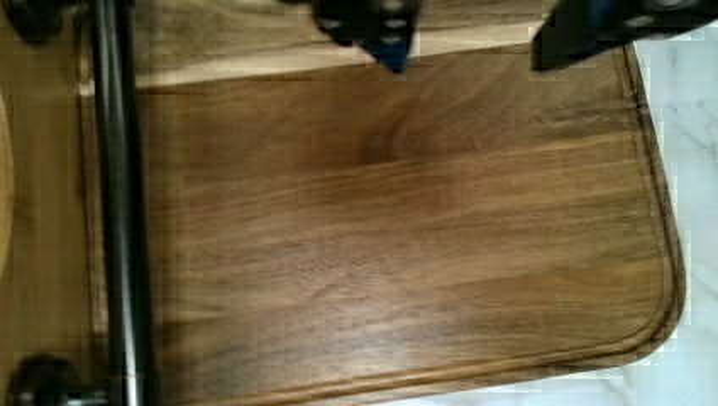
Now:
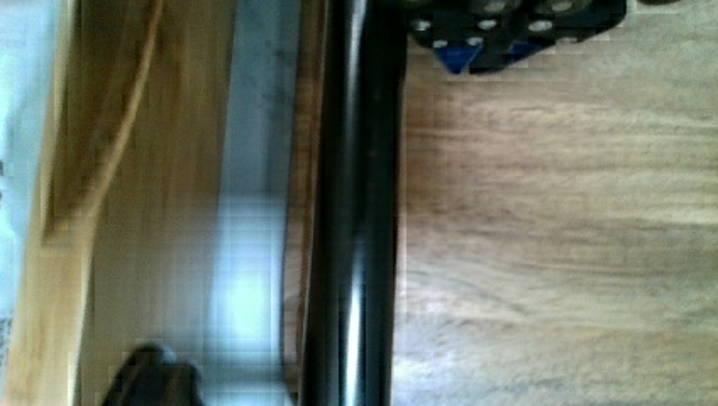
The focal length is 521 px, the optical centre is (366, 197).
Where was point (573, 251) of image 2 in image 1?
[248, 268]
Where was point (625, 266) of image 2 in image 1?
[280, 270]
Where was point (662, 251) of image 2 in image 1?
[302, 256]
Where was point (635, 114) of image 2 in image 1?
[277, 179]
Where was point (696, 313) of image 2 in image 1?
[326, 289]
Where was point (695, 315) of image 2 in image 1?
[325, 290]
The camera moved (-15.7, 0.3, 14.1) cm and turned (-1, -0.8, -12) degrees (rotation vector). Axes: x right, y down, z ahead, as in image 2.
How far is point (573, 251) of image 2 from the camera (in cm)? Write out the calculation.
Match in image 1: (248, 268)
Lens distortion: small
Corrected for the turn = (248, 268) rotated by (1, 0.8, 12) degrees = (245, 233)
Shift in x = 245 - 573 = -328 px
Pixels from centre = 245 - 366 = -121 px
Depth = (focal length * move right - pixels from centre * move ahead) / shift = (521 * (-15.7) - (-121) * 14.1) / (-328) = (-8179.7 - (-1706.1)) / (-328) = -6473.6 / (-328) = 19.7 cm
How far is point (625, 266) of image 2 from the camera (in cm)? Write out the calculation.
Match in image 1: (280, 270)
Lens distortion: small
Corrected for the turn = (280, 270) rotated by (1, 0.8, 12) degrees = (275, 242)
Shift in x = 275 - 625 = -350 px
Pixels from centre = 275 - 366 = -91 px
Depth = (focal length * move right - pixels from centre * move ahead) / shift = (521 * (-15.7) - (-91) * 14.1) / (-350) = (-8179.7 - (-1283.1)) / (-350) = -6896.6 / (-350) = 19.7 cm
